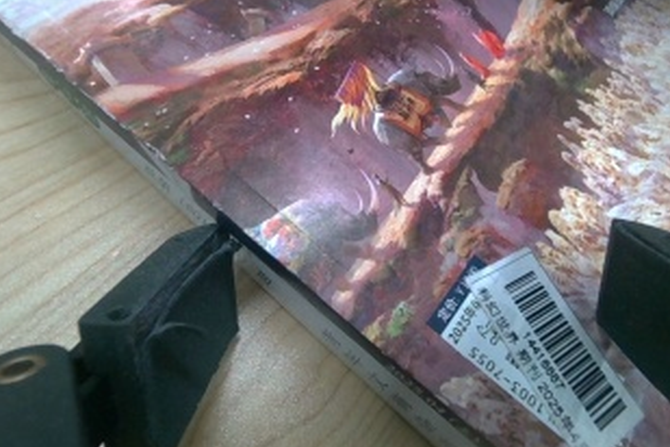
In the picture, would the magazine be moved right or left to get to the barcode label?
1) right 2) left
Answer:
1
To place the magazine at the barcode label, would a person move it down or up in the picture?
1) down 2) up
Answer:
1
